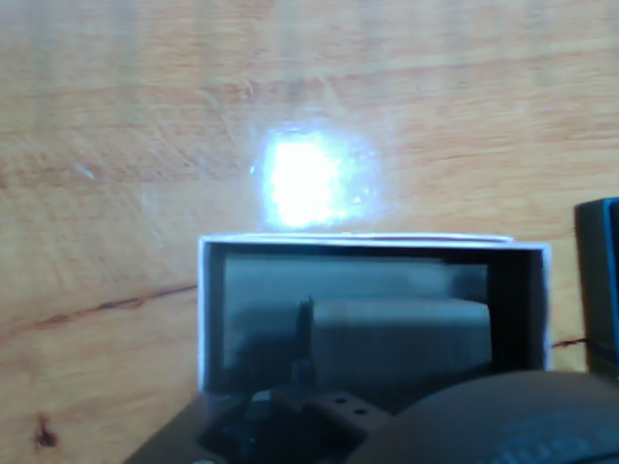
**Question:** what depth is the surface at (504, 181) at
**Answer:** About 32.4 centimetres.

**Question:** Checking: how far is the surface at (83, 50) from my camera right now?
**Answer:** About 31.7 centimetres.

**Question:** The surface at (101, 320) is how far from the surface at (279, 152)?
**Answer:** About 13.2 centimetres.

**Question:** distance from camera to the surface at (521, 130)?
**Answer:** About 32.6 centimetres.

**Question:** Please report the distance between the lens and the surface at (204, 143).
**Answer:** About 31.8 centimetres.

